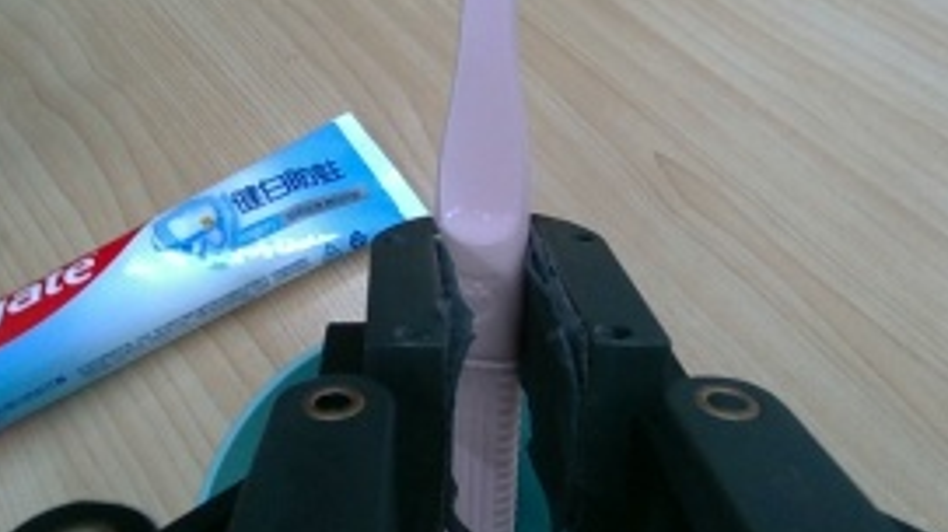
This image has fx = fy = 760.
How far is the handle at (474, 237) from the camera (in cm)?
9.4
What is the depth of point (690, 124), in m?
0.292
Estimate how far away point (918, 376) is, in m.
0.231
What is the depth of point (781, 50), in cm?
30.5
